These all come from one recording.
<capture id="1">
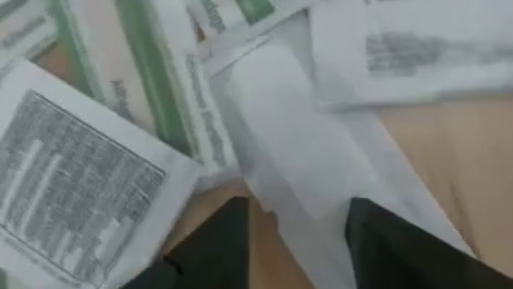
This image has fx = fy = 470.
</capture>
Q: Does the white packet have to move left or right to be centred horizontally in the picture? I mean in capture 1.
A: left
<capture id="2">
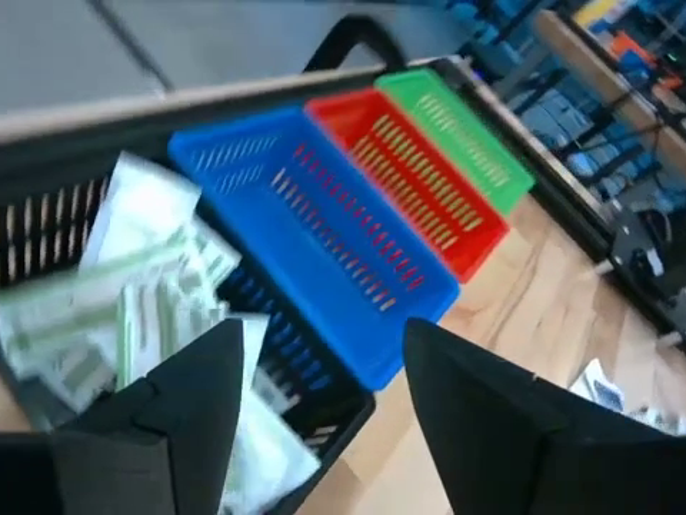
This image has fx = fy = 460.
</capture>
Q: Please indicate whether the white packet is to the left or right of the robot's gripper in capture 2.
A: left
